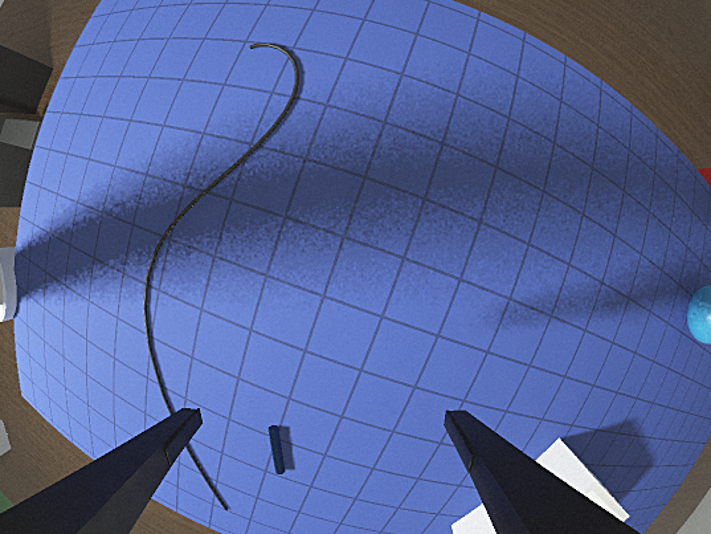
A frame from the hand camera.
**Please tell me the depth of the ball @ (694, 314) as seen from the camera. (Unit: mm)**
167 millimeters

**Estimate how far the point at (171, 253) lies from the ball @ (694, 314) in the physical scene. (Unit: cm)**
45.5 centimeters

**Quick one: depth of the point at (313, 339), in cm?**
19.8 centimeters

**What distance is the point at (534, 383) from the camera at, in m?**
0.198 meters

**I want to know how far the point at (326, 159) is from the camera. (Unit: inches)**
7.4 inches

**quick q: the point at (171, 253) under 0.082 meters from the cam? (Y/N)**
N

